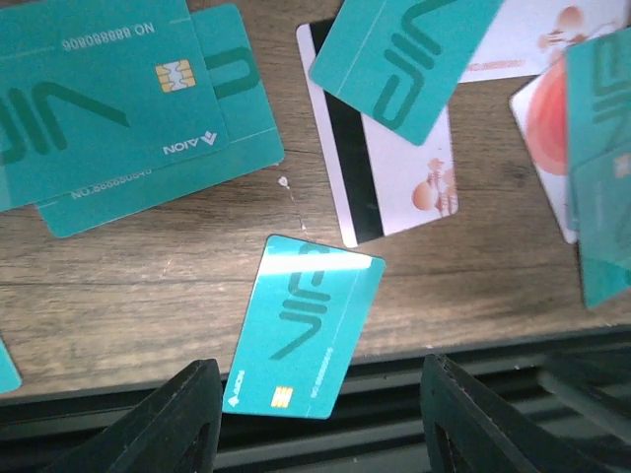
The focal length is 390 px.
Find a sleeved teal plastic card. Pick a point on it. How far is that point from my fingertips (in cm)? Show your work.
Where the fingertips would meet: pixel (321, 380), depth ≈ 9.5 cm
Sleeved teal plastic card: pixel (598, 63), depth ≈ 16.5 cm
Forward = object depth - fingertip depth = 16.5 - 9.5 = 7.0 cm
Right of the fingertips ≈ 12.0 cm
Down from the fingertips ≈ -11.1 cm
Distance = sqrt(forward^2 + right^2 + down^2) = sqrt(7.0^2 + 12.0^2 + (-11.1)^2) = 17.8 cm
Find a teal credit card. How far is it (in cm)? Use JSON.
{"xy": [314, 291], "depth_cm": 16.6}
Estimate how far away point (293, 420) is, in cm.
18.8
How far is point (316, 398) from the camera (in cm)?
18.4
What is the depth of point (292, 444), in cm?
18.8
